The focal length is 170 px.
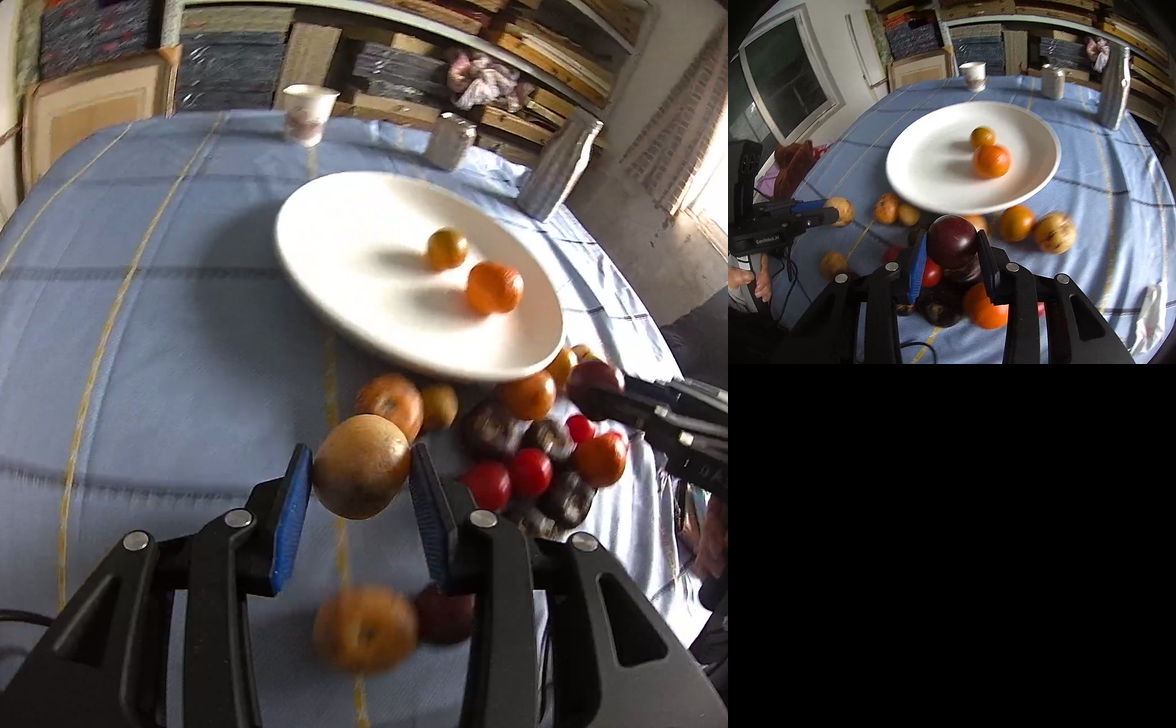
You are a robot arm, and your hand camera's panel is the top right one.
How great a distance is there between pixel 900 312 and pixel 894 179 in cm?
16.0

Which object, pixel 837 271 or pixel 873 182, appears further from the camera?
pixel 873 182

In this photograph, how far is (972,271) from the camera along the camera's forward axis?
0.146m

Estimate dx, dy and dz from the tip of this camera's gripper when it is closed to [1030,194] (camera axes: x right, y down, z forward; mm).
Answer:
(76, -32, 32)

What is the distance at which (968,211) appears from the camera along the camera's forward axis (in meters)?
0.163

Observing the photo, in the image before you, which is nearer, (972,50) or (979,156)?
(979,156)

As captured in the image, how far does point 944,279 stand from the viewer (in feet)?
0.497

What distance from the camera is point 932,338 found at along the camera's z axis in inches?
4.89

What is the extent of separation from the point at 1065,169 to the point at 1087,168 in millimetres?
44

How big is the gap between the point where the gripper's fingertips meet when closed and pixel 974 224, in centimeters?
3.7

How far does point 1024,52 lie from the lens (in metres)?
0.858

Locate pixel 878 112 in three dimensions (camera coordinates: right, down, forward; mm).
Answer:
(-244, -256, 486)

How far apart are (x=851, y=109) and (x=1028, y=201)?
4.899 feet

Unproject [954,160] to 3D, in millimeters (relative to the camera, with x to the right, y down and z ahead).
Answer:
(2, -46, 258)

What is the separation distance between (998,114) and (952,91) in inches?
10.20

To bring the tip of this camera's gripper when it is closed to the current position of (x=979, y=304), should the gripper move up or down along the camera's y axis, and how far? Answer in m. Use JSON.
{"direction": "down", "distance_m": 0.050}

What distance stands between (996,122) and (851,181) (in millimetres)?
304

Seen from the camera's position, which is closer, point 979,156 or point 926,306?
point 926,306

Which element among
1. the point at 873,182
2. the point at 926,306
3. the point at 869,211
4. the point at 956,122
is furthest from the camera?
the point at 956,122

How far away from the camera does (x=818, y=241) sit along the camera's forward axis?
224 millimetres

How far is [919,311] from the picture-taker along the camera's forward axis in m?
0.144

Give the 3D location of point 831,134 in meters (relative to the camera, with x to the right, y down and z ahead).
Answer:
(-0.937, -0.433, 1.034)

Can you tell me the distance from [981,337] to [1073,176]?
23.5 centimetres

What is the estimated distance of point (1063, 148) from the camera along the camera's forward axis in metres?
0.242

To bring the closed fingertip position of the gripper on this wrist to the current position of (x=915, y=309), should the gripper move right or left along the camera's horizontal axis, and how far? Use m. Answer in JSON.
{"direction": "left", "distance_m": 0.039}

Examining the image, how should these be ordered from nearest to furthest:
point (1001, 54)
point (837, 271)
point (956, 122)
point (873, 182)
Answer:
point (837, 271) < point (873, 182) < point (956, 122) < point (1001, 54)

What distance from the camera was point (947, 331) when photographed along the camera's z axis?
0.419ft
